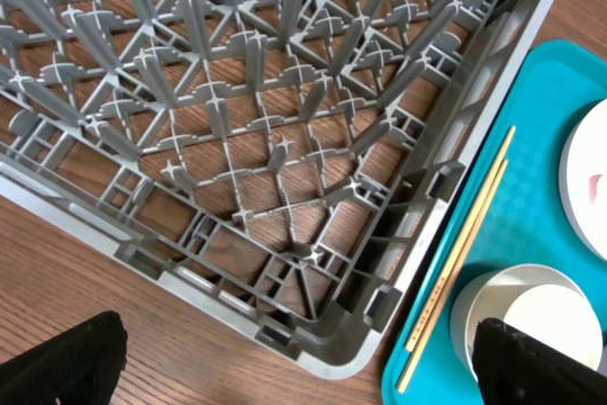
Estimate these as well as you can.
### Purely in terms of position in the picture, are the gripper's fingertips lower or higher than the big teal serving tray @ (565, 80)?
lower

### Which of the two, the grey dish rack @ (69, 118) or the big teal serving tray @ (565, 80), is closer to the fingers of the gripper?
grey dish rack

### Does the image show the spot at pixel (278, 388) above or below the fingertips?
below

